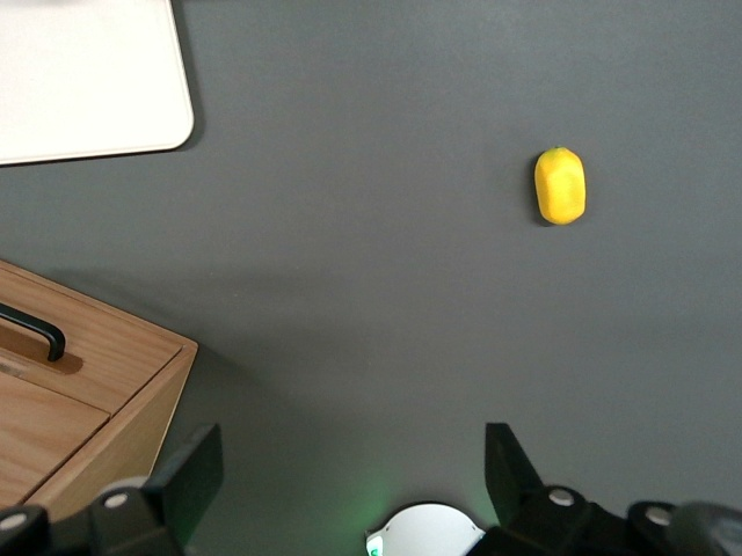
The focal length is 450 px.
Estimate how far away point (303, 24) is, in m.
0.454
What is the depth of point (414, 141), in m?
0.488
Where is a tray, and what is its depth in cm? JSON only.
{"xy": [93, 82], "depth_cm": 47.4}
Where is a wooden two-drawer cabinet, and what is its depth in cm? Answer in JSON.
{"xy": [70, 395], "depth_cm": 40.6}
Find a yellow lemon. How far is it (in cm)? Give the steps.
Location: (560, 187)
Edge pixels: (559, 147), (559, 225)
Size in pixels = 225 − 147 = 78 px
Real size ≈ 8.1 cm
Depth = focal length × real size / size in pixels = 450 × 8.1 / 78 = 46.7 cm
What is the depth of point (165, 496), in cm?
10.6
